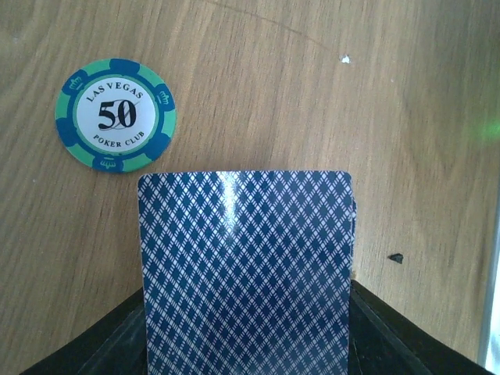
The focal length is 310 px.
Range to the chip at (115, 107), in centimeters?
Approximately 10.6 centimeters
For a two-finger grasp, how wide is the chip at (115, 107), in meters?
Approximately 0.040 meters
